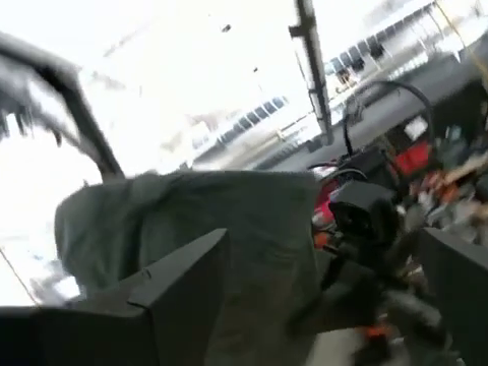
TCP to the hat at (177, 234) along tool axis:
5 centimeters
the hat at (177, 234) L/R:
left
